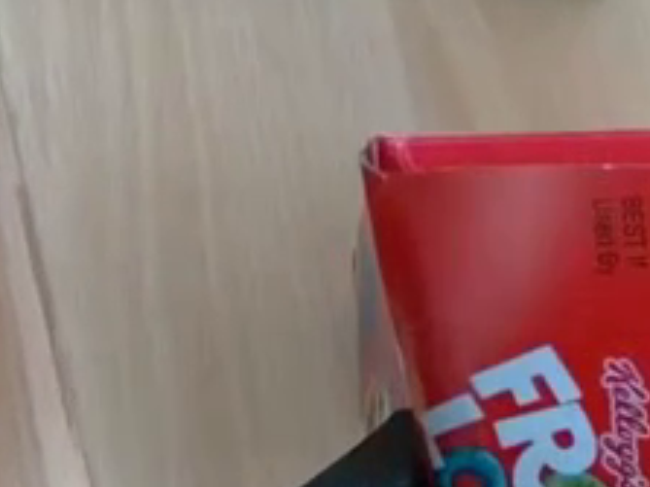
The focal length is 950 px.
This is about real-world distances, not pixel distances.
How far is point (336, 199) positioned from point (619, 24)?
8.7 centimetres

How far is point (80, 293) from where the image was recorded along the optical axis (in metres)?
0.226

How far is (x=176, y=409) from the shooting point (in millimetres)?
227

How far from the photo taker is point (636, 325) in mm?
86

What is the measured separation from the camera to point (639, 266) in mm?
87

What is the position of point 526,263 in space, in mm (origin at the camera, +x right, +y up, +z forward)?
(19, -2, 89)

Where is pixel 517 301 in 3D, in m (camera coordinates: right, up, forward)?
(0.019, -0.006, 0.089)

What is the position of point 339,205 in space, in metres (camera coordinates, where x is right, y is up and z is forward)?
(0.005, 0.009, 0.232)

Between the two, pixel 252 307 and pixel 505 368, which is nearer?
pixel 505 368

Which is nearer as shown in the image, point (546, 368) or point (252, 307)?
point (546, 368)

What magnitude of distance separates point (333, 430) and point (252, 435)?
1.9cm

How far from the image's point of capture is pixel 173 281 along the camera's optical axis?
0.228m

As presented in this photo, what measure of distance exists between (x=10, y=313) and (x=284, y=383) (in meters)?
0.173

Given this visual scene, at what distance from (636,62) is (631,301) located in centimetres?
17.0

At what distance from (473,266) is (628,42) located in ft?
0.562

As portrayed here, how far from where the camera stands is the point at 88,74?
0.228 metres

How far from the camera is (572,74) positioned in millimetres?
238

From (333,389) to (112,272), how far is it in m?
0.058

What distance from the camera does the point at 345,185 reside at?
0.232 m

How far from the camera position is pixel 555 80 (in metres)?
0.237
